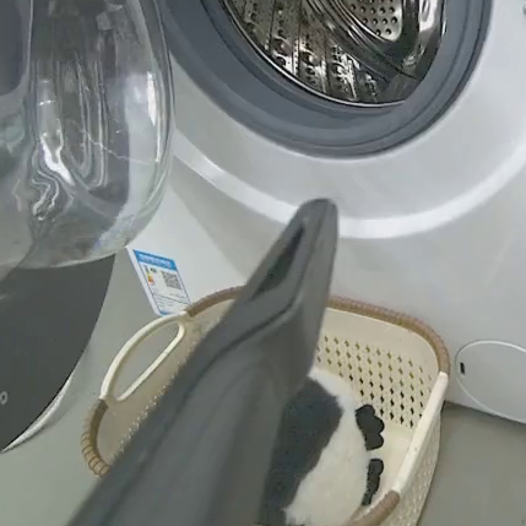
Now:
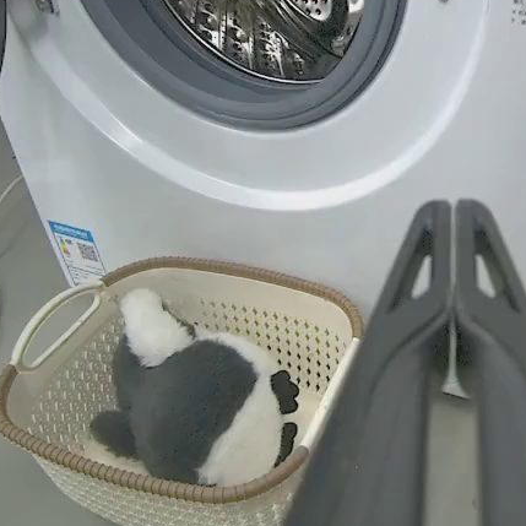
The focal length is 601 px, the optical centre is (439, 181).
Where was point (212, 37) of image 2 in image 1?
[286, 63]
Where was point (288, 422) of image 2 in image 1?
[374, 458]
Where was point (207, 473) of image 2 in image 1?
[295, 514]
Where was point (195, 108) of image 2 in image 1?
[273, 136]
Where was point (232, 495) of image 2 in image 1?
out of view
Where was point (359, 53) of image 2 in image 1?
[442, 72]
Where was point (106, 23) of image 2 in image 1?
[185, 55]
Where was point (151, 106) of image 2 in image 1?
[230, 135]
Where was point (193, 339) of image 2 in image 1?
hidden
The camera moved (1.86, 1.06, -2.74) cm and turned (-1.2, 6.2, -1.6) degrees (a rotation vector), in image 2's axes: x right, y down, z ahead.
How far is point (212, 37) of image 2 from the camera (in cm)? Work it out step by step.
Match in image 1: (286, 63)
Lens distortion: small
Corrected for the turn = (286, 63) rotated by (1.2, -6.2, 1.6) degrees = (217, 40)
Parallax in x = 217 - 212 = 5 px, too small to triangulate
Estimated depth ≈ 67.1 cm
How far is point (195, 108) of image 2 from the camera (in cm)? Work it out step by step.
Match in image 1: (273, 136)
Lens distortion: small
Corrected for the turn = (273, 136) rotated by (1.2, -6.2, 1.6) degrees = (202, 116)
Parallax in y = 116 - 108 = 8 px, too small to triangulate
Estimated depth ≈ 58.8 cm
